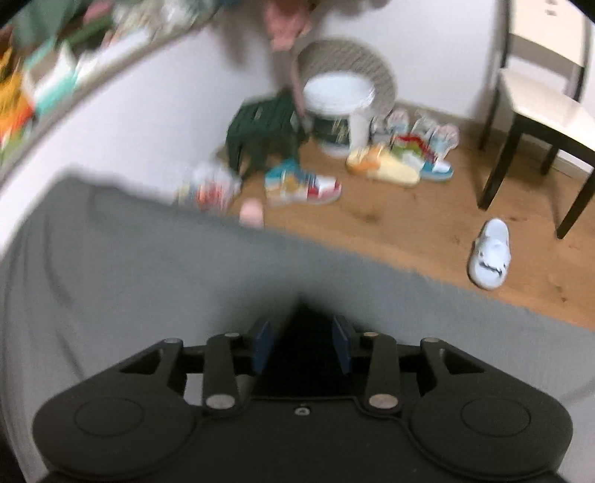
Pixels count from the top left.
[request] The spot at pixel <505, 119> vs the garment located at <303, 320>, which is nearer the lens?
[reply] the garment located at <303, 320>
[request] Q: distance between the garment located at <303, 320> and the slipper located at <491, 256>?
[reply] 66.6 cm
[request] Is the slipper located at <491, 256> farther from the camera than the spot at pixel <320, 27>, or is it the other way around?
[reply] the spot at pixel <320, 27>
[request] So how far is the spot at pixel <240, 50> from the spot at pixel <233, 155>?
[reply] 50.8 cm
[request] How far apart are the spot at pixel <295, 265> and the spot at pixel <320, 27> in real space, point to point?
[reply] 117.6 cm
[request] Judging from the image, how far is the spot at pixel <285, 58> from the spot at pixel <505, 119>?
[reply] 96.3 cm
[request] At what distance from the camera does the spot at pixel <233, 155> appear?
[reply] 86.7 cm
